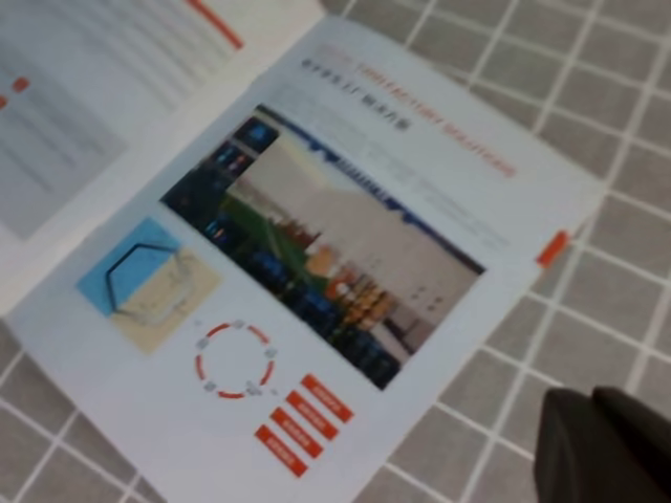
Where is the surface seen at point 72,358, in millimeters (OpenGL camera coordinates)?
(-134, -47, -340)

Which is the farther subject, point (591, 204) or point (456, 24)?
point (456, 24)

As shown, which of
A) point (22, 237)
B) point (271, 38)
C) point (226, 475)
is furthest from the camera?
point (271, 38)

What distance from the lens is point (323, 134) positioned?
1.302ft

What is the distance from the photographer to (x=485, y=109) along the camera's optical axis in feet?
1.333

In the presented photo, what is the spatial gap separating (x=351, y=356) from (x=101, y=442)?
0.135 m

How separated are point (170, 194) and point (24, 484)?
0.172 metres

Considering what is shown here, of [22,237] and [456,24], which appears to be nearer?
[22,237]

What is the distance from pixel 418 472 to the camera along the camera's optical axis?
1.051 feet

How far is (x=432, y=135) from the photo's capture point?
0.398 m

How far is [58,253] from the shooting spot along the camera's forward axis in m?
0.363

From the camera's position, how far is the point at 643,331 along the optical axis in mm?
350

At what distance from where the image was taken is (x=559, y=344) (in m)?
0.347

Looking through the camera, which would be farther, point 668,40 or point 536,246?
point 668,40

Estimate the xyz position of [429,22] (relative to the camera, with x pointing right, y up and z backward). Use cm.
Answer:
(7.0, 16.7, -43.3)

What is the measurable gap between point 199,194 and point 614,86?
0.896ft

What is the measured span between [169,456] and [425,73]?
28.0 cm

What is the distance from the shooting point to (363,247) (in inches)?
14.40

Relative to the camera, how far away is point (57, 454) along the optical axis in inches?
12.70

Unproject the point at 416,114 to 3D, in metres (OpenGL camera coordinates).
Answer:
(0.058, 0.098, -0.404)

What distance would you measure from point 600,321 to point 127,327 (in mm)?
258

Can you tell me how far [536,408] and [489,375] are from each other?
2.8 cm

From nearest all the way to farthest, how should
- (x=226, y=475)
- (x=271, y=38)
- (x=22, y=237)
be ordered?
(x=226, y=475) → (x=22, y=237) → (x=271, y=38)
